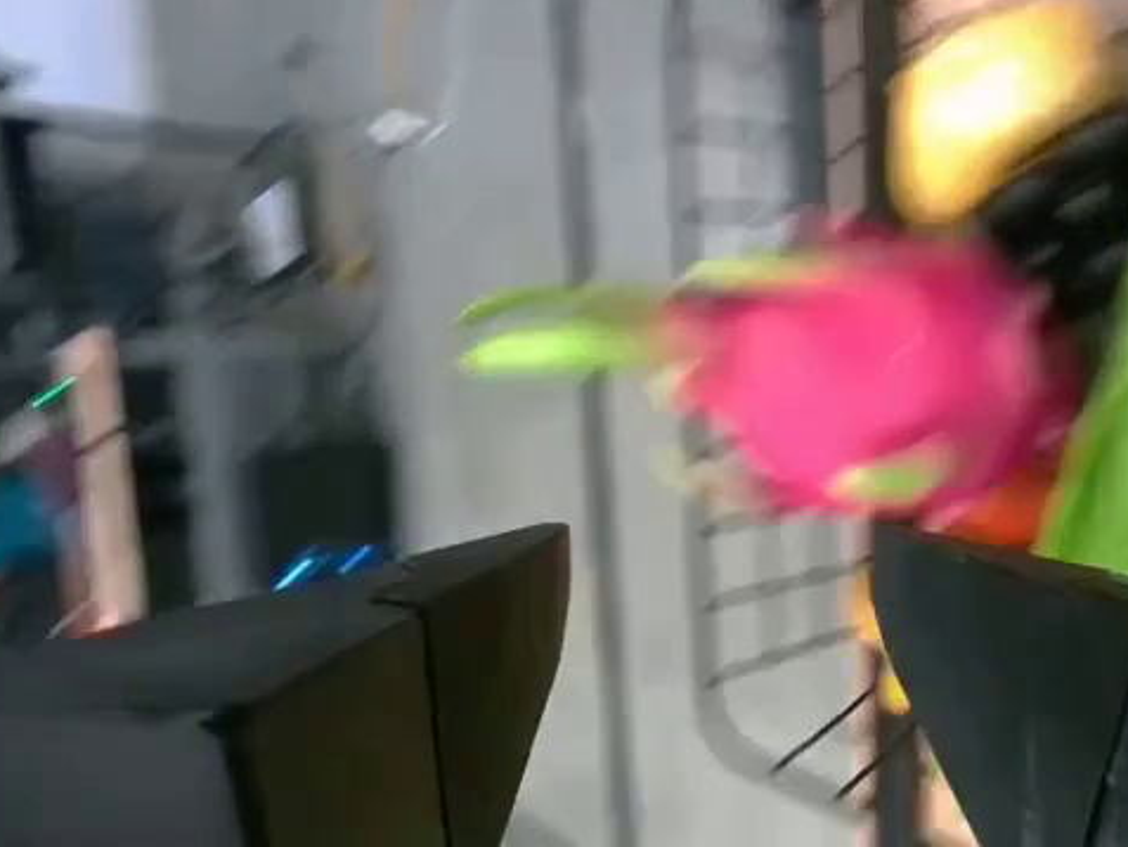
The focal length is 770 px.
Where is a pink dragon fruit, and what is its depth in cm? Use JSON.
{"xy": [854, 353], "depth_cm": 23.5}
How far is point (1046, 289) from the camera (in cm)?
26.4
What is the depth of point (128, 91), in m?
2.106
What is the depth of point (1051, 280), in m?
0.264
